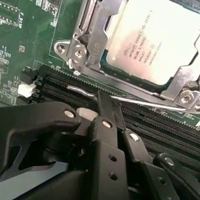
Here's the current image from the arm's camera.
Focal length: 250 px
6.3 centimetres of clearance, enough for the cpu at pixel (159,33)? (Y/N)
Y.
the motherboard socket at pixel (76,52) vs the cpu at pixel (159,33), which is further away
The motherboard socket.
